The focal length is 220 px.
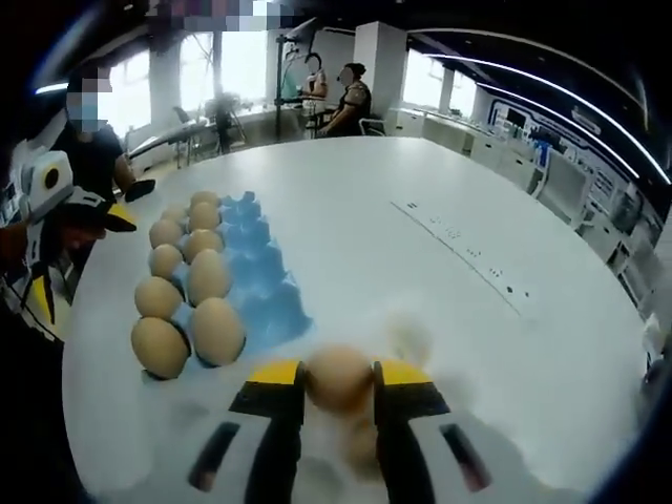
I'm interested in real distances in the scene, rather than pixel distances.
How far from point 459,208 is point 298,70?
8.876 ft

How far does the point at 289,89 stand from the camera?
1.355 metres

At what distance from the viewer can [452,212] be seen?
1.139ft

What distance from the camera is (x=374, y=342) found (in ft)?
0.460

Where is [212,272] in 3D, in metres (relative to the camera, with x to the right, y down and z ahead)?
(-0.096, 0.010, 0.149)

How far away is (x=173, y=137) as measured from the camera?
455 mm

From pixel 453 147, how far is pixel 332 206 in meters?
3.529

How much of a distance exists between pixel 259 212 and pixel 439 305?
0.750 ft

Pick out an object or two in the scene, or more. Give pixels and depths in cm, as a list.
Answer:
- white bench (441,252): 26.4 cm
- blue egg tray (257,298): 16.0 cm
- white tray (260,275): 18.7 cm

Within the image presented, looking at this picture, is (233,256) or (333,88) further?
(333,88)

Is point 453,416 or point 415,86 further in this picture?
point 415,86

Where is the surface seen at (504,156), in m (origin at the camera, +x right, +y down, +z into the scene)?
(1.739, -1.073, 1.652)

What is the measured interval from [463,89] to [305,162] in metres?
6.534

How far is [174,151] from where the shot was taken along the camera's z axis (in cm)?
282.5

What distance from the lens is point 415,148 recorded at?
68.4 centimetres

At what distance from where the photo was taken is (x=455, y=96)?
13.368ft

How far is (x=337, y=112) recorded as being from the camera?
185.2cm
